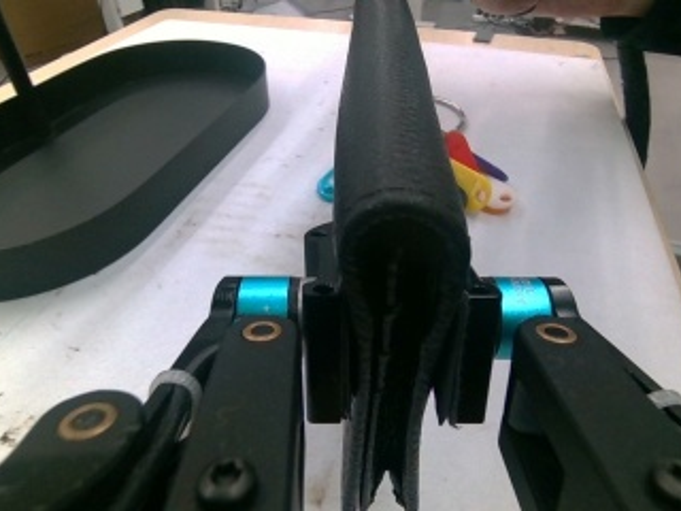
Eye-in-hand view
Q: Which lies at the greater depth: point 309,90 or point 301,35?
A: point 301,35
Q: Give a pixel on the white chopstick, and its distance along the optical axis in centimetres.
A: No white chopstick in this image
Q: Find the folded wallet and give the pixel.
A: 399,160
